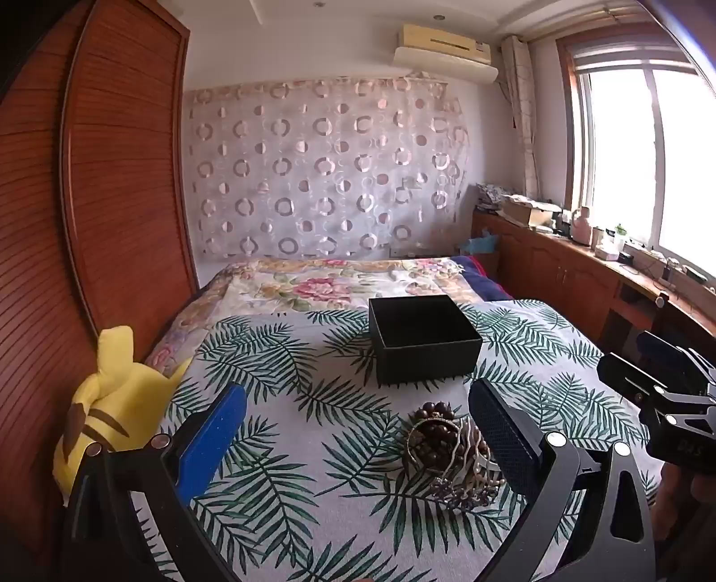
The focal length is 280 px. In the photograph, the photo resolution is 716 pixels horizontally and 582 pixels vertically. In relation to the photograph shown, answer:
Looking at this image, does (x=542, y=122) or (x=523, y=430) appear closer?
(x=523, y=430)

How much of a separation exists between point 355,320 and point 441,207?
198.1cm

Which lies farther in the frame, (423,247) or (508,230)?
(423,247)

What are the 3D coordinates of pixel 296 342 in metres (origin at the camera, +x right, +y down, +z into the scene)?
(-0.093, 0.057, 0.407)

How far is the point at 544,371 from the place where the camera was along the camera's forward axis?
1.071 feet

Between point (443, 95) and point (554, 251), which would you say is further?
point (443, 95)

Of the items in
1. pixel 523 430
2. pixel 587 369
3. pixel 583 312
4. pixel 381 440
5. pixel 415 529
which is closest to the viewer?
pixel 523 430

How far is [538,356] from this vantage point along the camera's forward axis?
1.179 feet

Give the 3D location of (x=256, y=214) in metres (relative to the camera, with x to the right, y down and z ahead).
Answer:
(-0.796, -0.716, 1.994)

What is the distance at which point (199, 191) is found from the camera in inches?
71.78

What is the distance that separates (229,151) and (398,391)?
217.5 cm

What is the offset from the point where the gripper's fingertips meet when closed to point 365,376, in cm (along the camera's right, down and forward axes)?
(1.1, 5.7, 21.3)

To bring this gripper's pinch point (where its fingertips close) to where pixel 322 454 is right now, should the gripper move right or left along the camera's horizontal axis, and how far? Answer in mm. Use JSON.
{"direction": "left", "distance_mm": 33}

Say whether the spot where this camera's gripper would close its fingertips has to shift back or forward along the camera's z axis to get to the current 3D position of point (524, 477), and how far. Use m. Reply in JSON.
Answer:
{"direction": "back", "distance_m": 0.072}

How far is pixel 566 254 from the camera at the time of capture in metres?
1.215

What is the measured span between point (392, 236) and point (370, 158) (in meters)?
0.665

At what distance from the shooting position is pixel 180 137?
926 mm

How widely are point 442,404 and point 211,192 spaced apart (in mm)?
2249

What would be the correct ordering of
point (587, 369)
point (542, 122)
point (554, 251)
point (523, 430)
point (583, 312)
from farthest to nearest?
point (542, 122), point (554, 251), point (583, 312), point (587, 369), point (523, 430)

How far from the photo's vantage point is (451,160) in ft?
6.383

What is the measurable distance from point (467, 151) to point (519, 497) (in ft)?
7.916

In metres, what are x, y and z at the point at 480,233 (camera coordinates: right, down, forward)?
(1.044, -0.607, 2.110)

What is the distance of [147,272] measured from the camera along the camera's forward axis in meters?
0.829

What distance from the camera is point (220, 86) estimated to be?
4.765 ft

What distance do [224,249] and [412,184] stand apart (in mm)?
1625

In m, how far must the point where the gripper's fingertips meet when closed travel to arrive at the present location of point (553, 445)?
0.093

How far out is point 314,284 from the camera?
1.318m
